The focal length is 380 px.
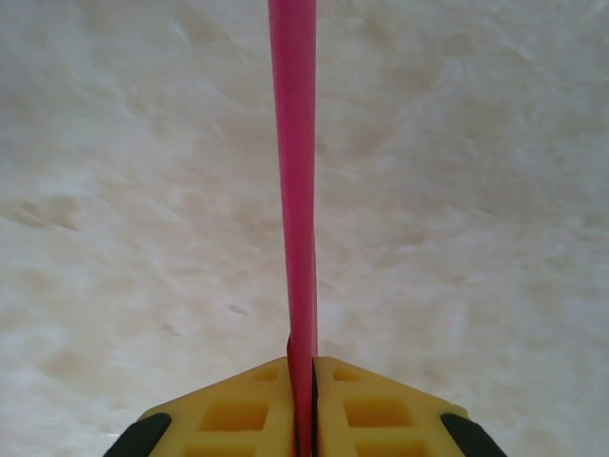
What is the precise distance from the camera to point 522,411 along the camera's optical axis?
32.0cm

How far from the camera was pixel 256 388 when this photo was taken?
0.07 m

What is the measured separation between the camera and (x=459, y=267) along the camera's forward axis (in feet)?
1.08

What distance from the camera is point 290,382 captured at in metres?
0.07

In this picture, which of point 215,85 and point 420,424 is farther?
point 215,85

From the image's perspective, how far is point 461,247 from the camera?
0.33 meters

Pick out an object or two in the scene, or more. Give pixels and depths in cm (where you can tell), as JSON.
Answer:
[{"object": "pink paper", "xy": [293, 143]}, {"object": "mottled bench", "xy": [476, 190], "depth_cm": 34.4}]

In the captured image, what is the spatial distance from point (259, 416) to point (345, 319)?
0.803ft

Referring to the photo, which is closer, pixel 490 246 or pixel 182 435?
pixel 182 435

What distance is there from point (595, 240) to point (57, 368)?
1.564ft

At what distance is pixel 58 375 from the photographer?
0.27m

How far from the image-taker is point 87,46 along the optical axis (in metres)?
0.31

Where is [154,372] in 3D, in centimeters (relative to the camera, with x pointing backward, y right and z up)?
(-28.1, -11.3, -10.6)

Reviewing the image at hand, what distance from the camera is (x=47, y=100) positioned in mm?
299

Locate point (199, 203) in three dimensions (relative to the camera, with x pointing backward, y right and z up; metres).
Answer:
(-0.305, -0.086, 0.024)

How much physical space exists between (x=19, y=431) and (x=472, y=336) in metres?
0.36

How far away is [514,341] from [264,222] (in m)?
0.24

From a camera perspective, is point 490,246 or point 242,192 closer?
point 242,192
